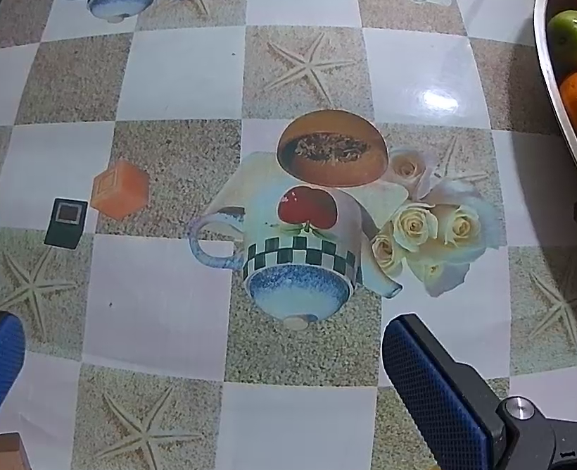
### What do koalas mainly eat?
Koalas mainly eat eucalyptus leaves.

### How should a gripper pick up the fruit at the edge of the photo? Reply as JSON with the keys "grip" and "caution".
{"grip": "gentle, around the sides", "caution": "avoid squeezing hard, as fruit bruises easily"}

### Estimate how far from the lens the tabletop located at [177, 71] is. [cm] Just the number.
21.8

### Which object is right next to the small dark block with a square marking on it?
An orange cube

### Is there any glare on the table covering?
Yes, a bright reflection near the upper right

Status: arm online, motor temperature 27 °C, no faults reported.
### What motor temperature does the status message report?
The motor temperature is reported as 27 °C.

